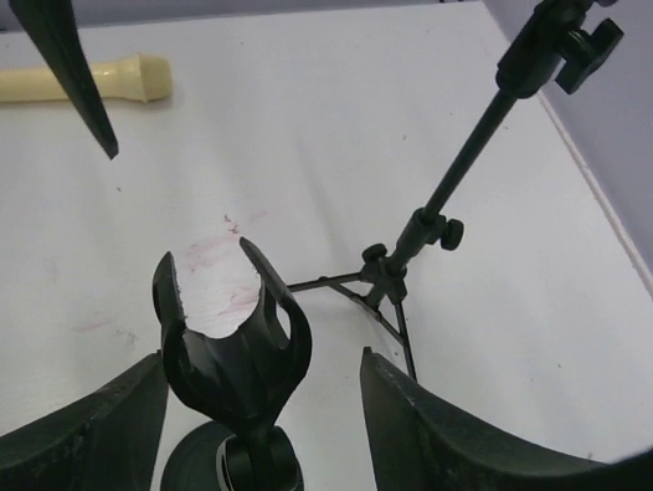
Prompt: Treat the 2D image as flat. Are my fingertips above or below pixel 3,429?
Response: In the 2D image, the fingertips are above pixel 3,429.

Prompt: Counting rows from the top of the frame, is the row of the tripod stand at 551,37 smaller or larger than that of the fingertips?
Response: The row number is smaller for the tripod stand at 551,37.

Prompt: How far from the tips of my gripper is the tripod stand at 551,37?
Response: The separation between the fingertips and the tripod stand at 551,37 measures 17.4 cm.

